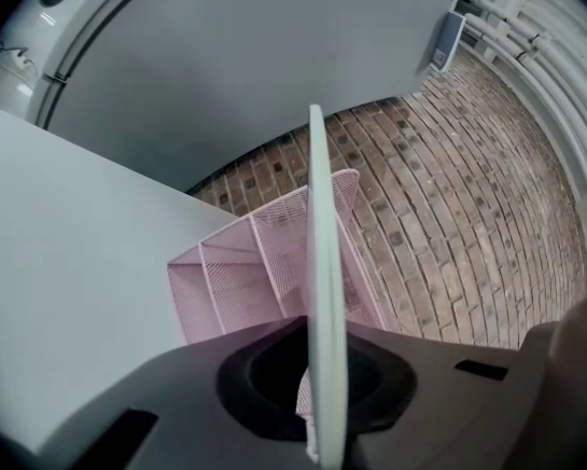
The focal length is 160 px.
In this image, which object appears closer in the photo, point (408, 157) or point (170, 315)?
point (170, 315)

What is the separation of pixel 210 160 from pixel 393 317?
722 mm

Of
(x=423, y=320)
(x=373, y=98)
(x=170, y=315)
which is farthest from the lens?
(x=373, y=98)

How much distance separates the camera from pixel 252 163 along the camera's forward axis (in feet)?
1.810

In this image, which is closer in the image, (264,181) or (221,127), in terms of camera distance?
(221,127)

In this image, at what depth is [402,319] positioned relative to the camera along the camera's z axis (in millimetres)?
368

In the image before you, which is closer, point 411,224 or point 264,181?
point 411,224

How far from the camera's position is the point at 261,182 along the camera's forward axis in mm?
531

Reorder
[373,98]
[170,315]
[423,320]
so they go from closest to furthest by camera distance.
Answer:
[170,315]
[423,320]
[373,98]

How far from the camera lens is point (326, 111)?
1.370 ft

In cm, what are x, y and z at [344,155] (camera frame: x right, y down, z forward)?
(15.9, -25.6, 47.6)

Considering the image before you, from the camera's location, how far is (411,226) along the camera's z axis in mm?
396

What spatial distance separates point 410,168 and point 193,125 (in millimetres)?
625

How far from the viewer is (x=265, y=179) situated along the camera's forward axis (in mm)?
528

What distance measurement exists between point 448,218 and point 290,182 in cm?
50.8

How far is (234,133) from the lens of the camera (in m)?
0.403

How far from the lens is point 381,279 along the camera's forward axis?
40.1 cm

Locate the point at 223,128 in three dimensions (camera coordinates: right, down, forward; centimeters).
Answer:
(-19.0, -28.2, 37.6)

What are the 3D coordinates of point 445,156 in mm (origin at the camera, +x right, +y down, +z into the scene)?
(504, -269, 384)

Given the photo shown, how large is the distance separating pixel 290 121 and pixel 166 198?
0.387 m

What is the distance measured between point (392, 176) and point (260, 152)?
1.493 feet

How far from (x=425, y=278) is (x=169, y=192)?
0.643m

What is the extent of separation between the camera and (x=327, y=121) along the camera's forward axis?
509mm
